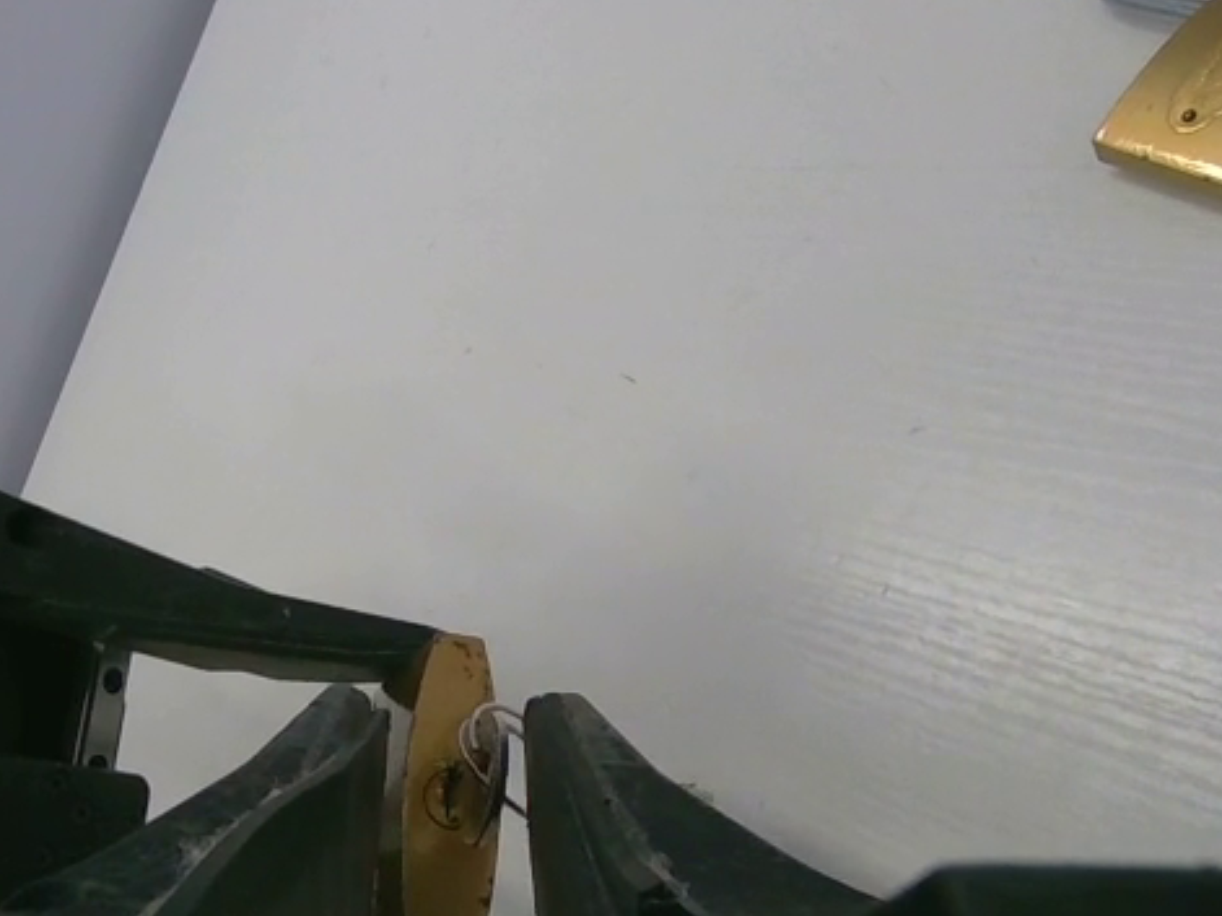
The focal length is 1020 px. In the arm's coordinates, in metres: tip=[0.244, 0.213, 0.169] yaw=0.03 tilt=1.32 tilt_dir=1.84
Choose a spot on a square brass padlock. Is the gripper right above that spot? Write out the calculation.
Square brass padlock: at (1210, 115)
Spot straight below the gripper: (894, 819)
Error right in the image ≈ 0.104 m
Error up in the image ≈ 0.153 m
Image right, in the arm's axes = (cos(yaw), sin(yaw)) = (cos(0.03), sin(0.03)) = (1.000, 0.030)
Image up, in the arm's axes = (-sin(yaw), cos(yaw)) = (-0.030, 1.000)
Move = error right × image right + error up × image up = 0.104 × (1.000, 0.030) + 0.153 × (-0.030, 1.000) = (0.099, 0.156) m
Target = tip + move = (0.244, 0.213) + (0.099, 0.156) = (0.343, 0.369) m
Distance to move = √(0.099² + 0.156²) = 0.185 m
Lined up (within 0.02 m)? 0.185 ≥ 0.02, so no
